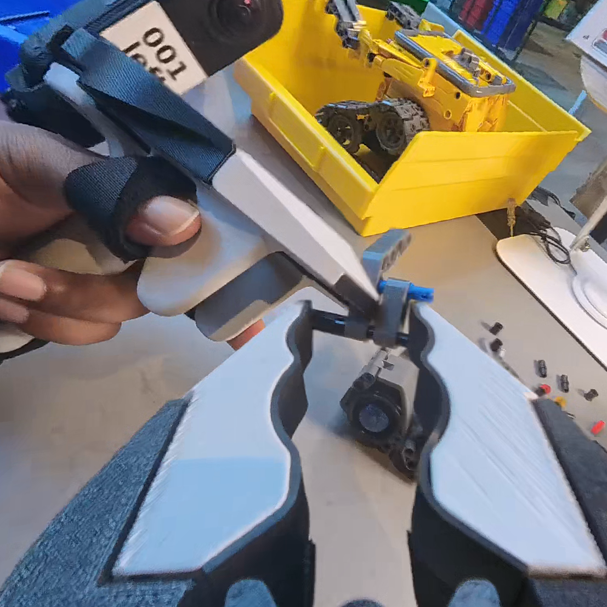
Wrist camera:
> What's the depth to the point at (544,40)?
467.5cm.
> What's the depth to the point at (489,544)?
5.9cm.
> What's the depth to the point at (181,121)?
14.9cm.
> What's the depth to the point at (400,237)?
16.3cm.
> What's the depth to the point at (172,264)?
15.9cm.
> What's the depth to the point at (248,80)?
42.6cm.
